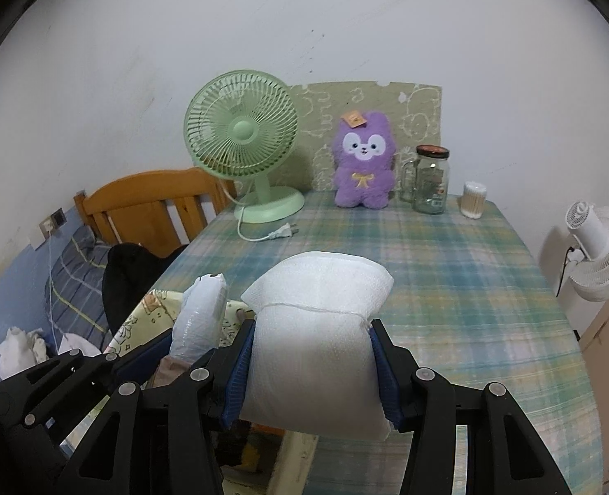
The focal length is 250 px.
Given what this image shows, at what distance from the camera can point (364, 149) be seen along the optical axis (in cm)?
49.8

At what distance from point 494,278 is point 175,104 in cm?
86.8

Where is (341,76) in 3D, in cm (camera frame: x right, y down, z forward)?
(8.1, -39.7, 48.6)

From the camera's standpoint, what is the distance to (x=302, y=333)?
9.7cm

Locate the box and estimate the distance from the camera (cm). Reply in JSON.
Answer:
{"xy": [149, 312], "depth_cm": 23.0}

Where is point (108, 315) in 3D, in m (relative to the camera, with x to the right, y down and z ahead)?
(-0.653, 0.212, 0.634)

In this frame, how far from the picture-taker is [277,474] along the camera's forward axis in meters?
0.095

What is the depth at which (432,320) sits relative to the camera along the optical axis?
28.1cm

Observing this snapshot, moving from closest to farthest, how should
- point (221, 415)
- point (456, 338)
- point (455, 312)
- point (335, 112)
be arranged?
point (221, 415) → point (456, 338) → point (455, 312) → point (335, 112)

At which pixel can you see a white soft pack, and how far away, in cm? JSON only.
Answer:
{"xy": [318, 328], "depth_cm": 9.7}

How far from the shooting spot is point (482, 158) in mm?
495

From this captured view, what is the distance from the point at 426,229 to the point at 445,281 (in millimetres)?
148

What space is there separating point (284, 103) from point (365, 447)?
507 mm

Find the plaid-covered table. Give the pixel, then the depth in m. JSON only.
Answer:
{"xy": [458, 275], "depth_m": 0.338}

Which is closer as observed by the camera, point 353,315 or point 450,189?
point 353,315

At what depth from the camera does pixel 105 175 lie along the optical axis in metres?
0.785

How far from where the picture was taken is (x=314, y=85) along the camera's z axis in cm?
51.2

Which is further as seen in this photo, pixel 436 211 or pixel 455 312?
pixel 436 211

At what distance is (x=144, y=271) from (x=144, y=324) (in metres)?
0.643

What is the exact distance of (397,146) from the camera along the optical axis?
0.550 metres
